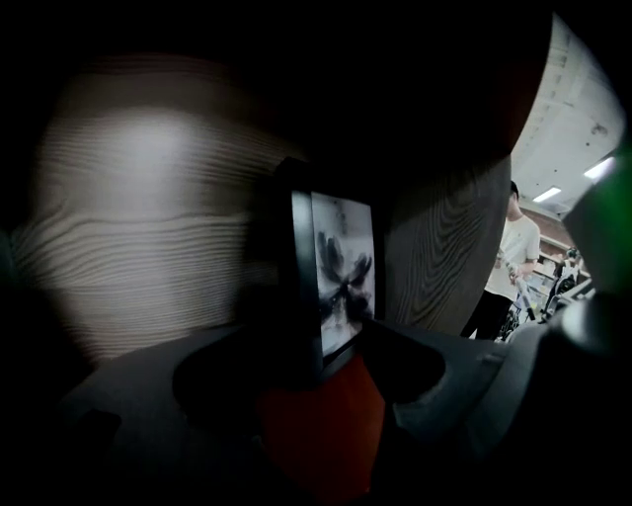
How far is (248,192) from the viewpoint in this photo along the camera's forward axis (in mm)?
79

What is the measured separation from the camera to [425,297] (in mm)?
119

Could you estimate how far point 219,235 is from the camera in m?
0.070

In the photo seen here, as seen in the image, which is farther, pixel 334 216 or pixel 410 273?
pixel 410 273

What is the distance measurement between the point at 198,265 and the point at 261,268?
37mm

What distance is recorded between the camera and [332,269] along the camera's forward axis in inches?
3.70

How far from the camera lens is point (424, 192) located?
0.113 meters

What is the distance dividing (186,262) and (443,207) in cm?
18.4

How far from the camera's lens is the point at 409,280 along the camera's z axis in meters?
0.130

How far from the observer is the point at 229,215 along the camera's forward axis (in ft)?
0.238

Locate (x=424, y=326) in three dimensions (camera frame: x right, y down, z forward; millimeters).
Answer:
(105, 74, 118)

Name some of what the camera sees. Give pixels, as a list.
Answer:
- person [508, 267]

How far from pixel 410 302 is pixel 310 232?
4.92 inches

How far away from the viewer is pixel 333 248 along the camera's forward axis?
3.71 inches

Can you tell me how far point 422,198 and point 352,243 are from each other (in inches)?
3.31

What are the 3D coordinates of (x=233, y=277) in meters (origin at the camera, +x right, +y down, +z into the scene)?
(-0.049, 0.015, 0.081)

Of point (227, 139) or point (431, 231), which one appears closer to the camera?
point (227, 139)

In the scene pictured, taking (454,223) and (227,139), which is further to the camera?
(454,223)
